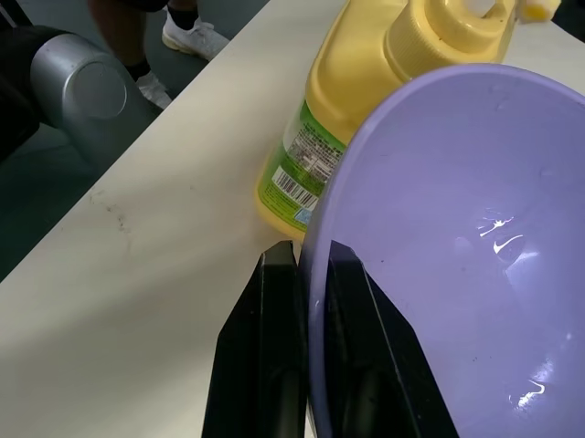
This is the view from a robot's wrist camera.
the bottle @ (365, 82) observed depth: 5.3 inches
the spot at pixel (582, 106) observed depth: 4.2 inches
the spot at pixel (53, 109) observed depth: 12.9 inches
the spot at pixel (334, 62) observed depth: 5.5 inches
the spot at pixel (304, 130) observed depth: 6.4 inches
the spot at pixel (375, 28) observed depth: 5.3 inches
